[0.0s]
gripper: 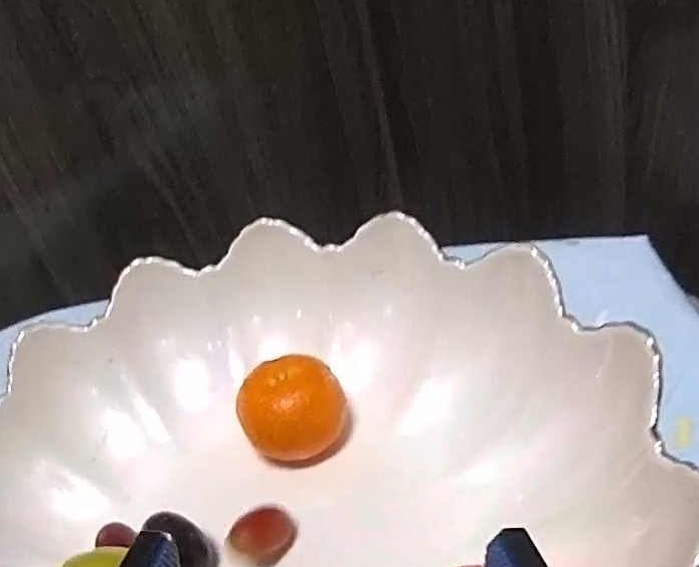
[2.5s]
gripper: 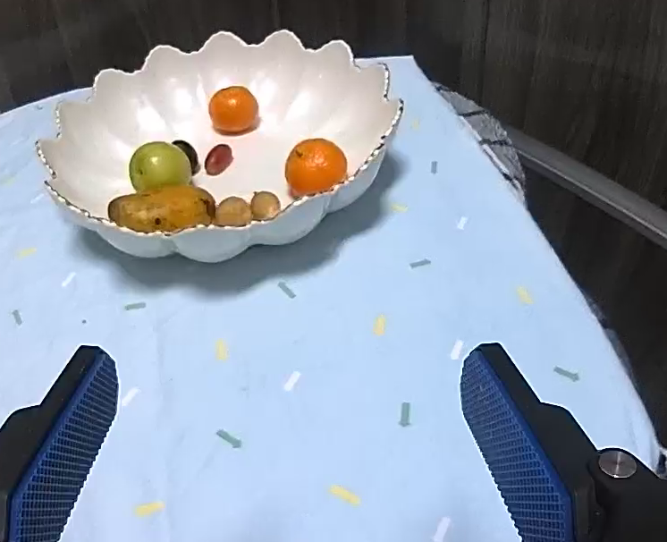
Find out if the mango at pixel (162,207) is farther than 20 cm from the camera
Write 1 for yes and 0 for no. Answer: 1
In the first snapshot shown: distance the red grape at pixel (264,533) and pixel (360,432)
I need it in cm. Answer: roughly 6.2 cm
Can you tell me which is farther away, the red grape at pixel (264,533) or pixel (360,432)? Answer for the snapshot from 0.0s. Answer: pixel (360,432)
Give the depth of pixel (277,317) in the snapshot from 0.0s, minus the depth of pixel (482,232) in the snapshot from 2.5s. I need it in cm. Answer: -9.9 cm
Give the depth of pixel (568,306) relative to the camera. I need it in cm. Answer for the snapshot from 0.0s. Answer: roughly 29.7 cm
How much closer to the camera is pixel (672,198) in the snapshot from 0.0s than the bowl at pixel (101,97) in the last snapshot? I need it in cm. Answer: 11.2 cm
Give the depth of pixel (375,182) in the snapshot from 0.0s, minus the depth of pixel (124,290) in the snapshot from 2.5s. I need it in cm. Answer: 24.4 cm
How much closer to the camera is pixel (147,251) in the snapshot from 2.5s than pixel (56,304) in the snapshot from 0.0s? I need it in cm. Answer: 14.0 cm
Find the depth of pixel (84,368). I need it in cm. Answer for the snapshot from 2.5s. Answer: roughly 9.9 cm
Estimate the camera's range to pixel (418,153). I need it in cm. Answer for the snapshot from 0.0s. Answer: roughly 56.0 cm
